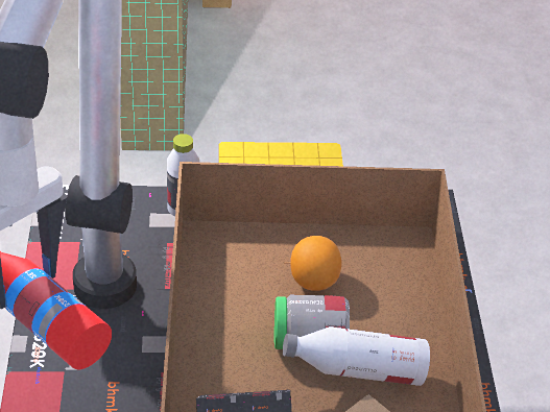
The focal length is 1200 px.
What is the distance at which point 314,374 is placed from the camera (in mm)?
1666

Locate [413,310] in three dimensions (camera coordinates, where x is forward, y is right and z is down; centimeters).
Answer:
(176.5, 20.3, 15.3)

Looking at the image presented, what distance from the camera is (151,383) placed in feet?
5.401

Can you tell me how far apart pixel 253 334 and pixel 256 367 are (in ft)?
0.202

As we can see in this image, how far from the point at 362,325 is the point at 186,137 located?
39.0cm

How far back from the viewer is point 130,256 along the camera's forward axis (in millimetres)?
1825

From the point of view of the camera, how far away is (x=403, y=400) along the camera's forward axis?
1641 millimetres

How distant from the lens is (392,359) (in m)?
1.599

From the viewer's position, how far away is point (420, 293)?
179.1cm

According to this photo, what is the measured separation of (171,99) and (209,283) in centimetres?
124.8

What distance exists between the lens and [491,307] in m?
2.728

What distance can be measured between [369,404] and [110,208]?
435mm

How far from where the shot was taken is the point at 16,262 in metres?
1.360

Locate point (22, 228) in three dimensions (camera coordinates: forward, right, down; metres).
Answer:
(2.845, -0.598, 0.054)

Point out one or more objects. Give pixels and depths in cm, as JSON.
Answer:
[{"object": "jar", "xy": [308, 315], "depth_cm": 164.6}, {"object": "bottle", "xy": [362, 355], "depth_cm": 159.2}]
